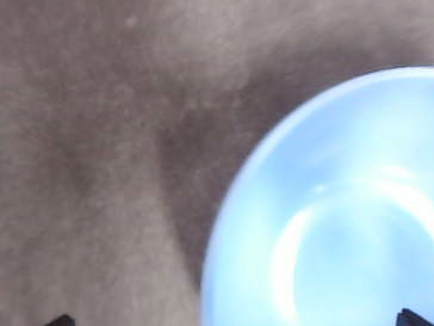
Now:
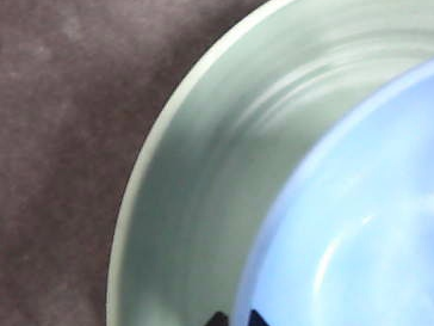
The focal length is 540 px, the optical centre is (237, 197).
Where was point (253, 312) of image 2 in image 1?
on the gripper
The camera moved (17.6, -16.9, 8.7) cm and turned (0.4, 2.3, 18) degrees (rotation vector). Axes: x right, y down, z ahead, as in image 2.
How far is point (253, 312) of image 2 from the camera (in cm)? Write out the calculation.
In image 1: it moves with the camera, so can't triangulate
Depth ≈ 11.6 cm
